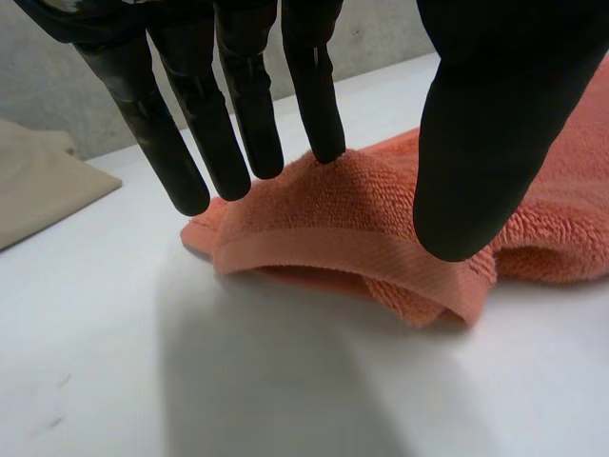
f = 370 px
The distance between the lens and the spot at pixel (480, 363) is 13.2cm.
In camera coordinates, the spot at pixel (221, 376) has a depth of 15.3cm.
In the real scene, the spot at pixel (413, 347) and the spot at pixel (480, 363) are separated by 2.4cm, point to point.
From the lens, the spot at pixel (413, 347) is about 14.5cm away.
Comparing the spot at pixel (214, 424) and the spot at pixel (47, 82), the smaller distance from the camera belongs to the spot at pixel (214, 424).
